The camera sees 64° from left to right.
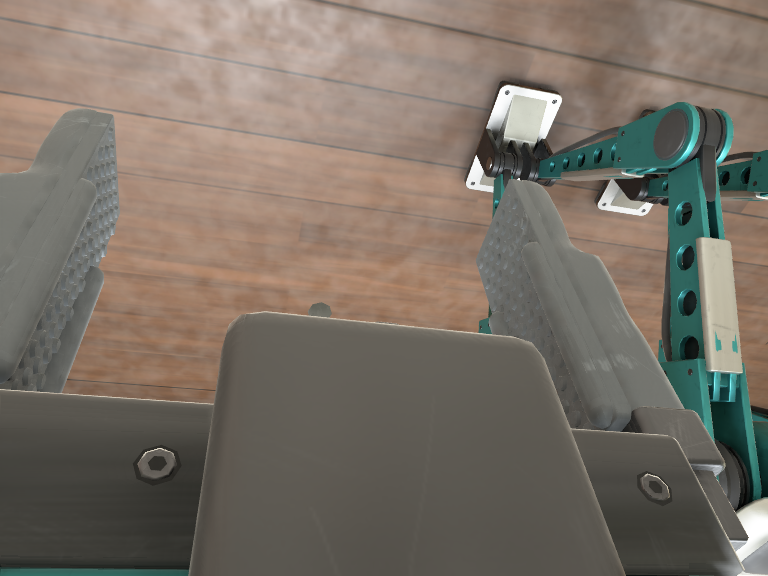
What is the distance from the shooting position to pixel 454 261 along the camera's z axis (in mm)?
1305

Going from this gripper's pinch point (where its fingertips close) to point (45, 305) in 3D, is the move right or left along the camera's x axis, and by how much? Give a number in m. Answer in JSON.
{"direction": "left", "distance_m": 0.036}

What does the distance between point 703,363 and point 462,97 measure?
2.076 feet

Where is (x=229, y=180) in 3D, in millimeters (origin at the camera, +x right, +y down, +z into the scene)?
(-285, -198, 1126)

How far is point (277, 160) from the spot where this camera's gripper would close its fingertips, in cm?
99.0

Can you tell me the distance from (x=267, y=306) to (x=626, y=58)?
85.3 centimetres

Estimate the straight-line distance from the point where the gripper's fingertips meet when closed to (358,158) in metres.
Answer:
0.987

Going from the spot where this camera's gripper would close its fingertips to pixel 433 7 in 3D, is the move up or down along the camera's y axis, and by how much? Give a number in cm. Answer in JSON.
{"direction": "up", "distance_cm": 41.4}

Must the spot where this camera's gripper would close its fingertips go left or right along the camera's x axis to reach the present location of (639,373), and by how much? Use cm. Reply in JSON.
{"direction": "right", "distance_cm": 6.3}

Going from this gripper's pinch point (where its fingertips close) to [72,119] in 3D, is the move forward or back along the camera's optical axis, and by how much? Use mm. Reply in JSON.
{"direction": "back", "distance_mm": 26}

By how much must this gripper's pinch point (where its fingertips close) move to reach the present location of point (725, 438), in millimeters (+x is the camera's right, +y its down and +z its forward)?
(365, 177, 465)

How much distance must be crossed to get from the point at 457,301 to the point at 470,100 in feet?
1.581

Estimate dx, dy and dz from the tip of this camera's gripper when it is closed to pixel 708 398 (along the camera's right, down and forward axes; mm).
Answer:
(334, 131, 440)

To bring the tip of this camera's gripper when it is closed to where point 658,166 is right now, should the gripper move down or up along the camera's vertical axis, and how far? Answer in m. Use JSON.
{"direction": "up", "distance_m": 0.116}

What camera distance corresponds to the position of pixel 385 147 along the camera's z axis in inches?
43.64

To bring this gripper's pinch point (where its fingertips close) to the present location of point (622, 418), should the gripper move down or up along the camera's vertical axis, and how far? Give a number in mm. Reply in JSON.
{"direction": "down", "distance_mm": 45}

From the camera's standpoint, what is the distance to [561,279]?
0.128 metres

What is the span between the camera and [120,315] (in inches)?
52.20

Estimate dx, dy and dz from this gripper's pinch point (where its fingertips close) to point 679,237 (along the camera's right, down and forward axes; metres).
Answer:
(0.343, -0.032, 0.516)

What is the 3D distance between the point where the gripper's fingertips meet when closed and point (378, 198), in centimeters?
103.6
